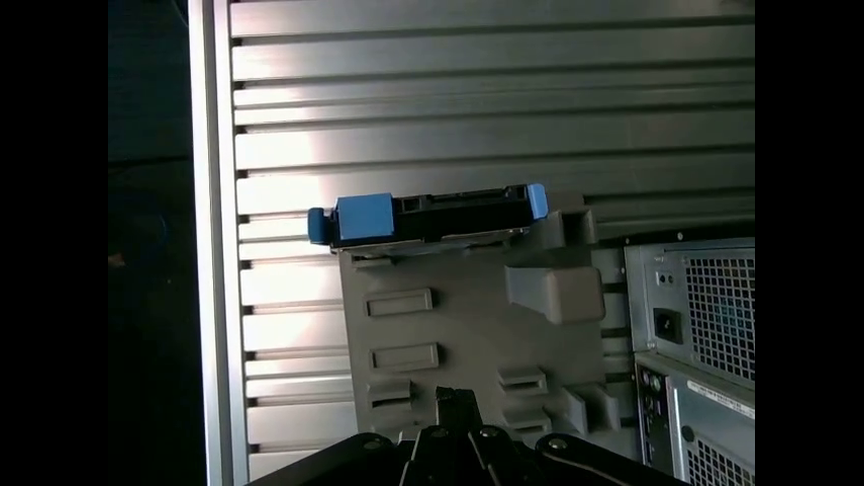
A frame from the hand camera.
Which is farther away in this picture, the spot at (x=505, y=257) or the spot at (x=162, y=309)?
The more distant is the spot at (x=162, y=309).
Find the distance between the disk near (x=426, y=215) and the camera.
Estimated at 19.7 cm.
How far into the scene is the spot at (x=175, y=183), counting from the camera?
It's roughly 111.4 cm from the lens.
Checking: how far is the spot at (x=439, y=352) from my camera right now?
Somewhere near 34.0 cm.
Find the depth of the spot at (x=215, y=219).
Looks like 34.8 cm.
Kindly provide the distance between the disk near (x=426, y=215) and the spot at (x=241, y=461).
About 29.4 cm apart.
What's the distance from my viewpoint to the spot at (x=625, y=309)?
Estimated at 35.2 cm.
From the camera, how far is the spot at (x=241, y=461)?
Somewhere near 34.1 cm.
